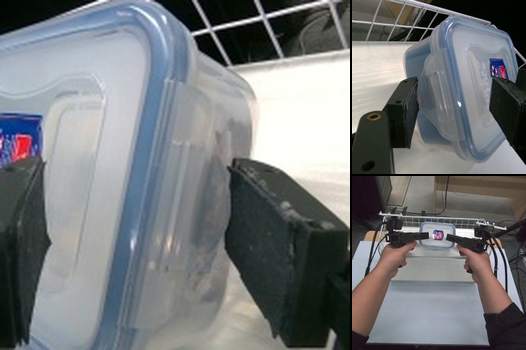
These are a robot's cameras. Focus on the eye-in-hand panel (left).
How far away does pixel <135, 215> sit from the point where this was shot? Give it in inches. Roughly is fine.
Pixel <135, 215> sits about 3 in away.
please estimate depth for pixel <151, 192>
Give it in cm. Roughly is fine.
Its depth is about 9 cm.
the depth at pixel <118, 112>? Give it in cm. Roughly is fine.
Looks like 9 cm.
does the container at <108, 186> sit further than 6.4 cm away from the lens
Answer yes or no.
yes
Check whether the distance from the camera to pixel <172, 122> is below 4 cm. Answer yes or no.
no
